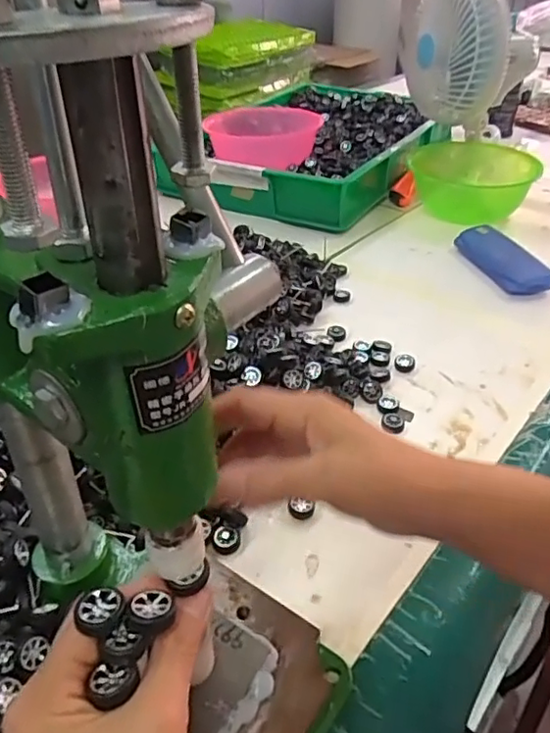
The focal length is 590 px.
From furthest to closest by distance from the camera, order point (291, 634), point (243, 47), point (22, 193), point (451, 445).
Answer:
point (243, 47), point (451, 445), point (291, 634), point (22, 193)

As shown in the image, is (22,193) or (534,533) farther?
(534,533)

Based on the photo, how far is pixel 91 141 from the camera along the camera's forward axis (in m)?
0.155

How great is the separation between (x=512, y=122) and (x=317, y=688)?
1.157 metres

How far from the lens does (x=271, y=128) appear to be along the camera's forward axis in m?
0.995

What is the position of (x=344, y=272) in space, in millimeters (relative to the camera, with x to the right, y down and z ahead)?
(87, -118, 729)

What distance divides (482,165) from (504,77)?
0.430 ft

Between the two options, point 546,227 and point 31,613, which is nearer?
point 31,613

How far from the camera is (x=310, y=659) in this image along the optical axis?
34.7cm

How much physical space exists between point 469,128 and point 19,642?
0.904m

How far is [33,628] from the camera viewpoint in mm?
354

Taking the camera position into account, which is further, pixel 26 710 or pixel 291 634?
pixel 291 634

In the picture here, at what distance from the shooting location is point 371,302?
0.674 m

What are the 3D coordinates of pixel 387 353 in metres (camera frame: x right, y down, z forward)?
(0.114, -0.015, 0.597)

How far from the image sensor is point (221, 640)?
34.3cm

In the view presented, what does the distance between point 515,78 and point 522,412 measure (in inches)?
23.71

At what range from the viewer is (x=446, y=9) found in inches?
30.77

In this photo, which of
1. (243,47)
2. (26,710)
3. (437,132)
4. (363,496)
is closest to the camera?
(26,710)

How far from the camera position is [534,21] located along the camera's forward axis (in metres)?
2.059

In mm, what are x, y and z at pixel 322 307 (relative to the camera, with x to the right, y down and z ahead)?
(53, -68, 663)

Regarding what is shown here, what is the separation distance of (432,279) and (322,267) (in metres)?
0.142

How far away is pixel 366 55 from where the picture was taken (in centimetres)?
246.6

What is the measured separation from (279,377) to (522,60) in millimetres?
687
